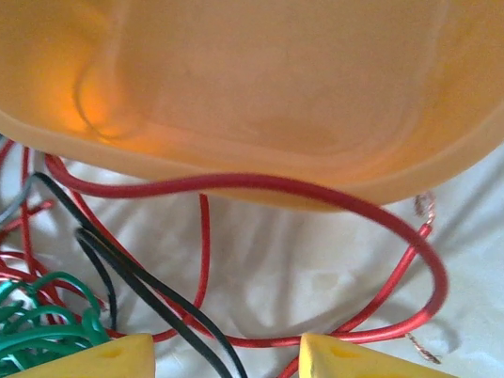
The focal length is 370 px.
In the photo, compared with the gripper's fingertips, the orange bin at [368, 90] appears higher.
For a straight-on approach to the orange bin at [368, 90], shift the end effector 5.3 cm right and 5.4 cm up.
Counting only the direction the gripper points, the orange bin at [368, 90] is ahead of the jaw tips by 7.5 cm.
